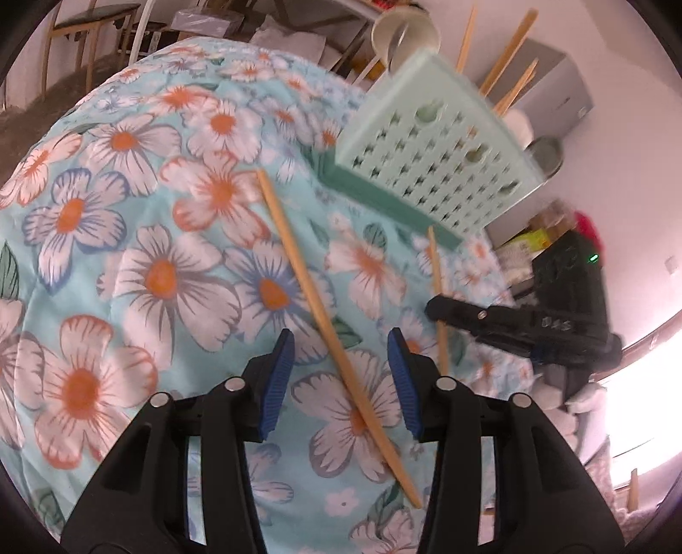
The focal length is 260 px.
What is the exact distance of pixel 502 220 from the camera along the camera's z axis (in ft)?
6.44

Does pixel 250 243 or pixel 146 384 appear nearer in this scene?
pixel 146 384

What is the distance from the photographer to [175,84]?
0.15 m

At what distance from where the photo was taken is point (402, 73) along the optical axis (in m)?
0.14

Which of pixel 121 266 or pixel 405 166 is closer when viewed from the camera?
pixel 121 266

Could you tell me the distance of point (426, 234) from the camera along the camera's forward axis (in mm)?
263

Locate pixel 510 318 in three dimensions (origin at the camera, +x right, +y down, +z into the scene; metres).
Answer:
(0.112, 0.031, 0.147)

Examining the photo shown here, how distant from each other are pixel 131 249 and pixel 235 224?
0.06m

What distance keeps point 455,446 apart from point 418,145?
0.655 ft

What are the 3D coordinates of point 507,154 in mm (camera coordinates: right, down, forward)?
(145, -103, 179)

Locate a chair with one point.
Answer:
[94,44]

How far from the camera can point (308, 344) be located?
12.7 centimetres

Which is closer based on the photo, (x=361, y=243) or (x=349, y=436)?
(x=349, y=436)

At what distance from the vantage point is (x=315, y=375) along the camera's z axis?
0.396 ft

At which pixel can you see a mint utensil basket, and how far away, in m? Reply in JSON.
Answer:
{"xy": [431, 140], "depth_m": 0.181}

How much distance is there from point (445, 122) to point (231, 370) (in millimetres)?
210

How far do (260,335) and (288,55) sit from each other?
404mm

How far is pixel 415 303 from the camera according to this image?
19.6cm

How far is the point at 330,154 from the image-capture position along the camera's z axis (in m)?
0.22
